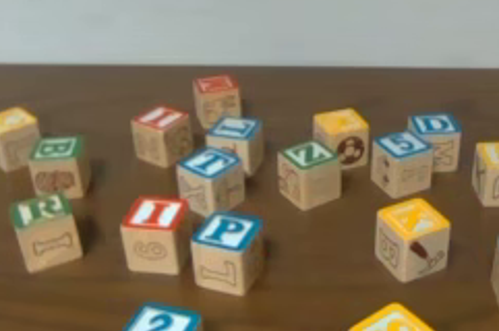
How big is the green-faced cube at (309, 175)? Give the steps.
True size ≈ 4.1 cm
Edges: (309, 141), (309, 207)
Size in the image = 207 − 141 = 66 px
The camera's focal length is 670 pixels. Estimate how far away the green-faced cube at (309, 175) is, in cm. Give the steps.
Distance from the camera = focal length × true size ÷ size in the image = 670 × 4.1 ÷ 66 = 41.6 cm
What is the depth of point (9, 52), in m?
0.616
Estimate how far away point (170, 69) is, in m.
0.613
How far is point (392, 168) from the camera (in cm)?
41.9
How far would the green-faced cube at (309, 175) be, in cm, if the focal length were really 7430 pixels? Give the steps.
Distance from the camera = focal length × true size ÷ size in the image = 7430 × 4.1 ÷ 66 = 461.6 cm
